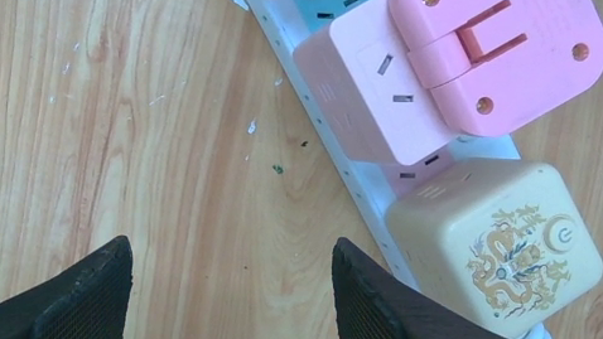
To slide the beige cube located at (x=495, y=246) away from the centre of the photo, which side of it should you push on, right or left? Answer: Left
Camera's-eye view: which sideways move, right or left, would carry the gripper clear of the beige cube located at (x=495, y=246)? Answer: Left
